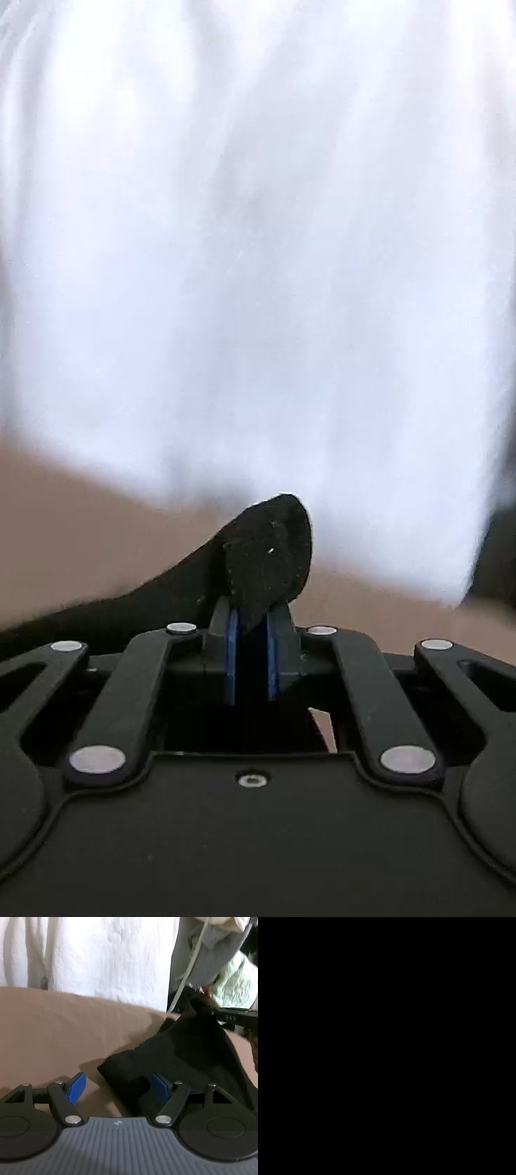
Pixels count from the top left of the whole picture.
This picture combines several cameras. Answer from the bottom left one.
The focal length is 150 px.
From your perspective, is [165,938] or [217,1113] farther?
[165,938]

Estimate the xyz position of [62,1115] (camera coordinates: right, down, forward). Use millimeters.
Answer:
(-31, 33, 64)

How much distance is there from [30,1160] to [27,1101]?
0.040 meters

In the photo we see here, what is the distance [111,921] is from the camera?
424 mm

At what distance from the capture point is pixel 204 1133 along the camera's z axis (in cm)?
5.3

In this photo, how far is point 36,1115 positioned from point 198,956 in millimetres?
888

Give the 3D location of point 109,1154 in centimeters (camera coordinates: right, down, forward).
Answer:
(-0.6, 3.9, 4.6)

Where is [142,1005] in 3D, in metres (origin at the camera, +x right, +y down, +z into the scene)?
(0.053, -0.158, 0.589)

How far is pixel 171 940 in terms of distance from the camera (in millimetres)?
491

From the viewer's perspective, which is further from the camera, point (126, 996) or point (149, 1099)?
point (126, 996)

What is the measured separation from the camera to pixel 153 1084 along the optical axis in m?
0.136

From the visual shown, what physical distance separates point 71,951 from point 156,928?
0.330 meters

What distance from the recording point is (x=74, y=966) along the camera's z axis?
46.6 cm

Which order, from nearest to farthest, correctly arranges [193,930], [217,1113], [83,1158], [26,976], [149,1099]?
[83,1158], [217,1113], [149,1099], [26,976], [193,930]

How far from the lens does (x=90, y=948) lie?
0.456 meters

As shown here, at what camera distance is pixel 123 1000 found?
0.569 metres

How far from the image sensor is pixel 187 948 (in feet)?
2.328

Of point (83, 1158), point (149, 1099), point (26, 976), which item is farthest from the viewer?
point (26, 976)

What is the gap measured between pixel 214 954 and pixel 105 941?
0.547m

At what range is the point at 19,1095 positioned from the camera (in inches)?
3.00

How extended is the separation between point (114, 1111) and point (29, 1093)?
4.23 inches

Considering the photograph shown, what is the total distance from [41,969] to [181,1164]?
65.1 cm

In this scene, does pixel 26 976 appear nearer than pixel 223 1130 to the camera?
No
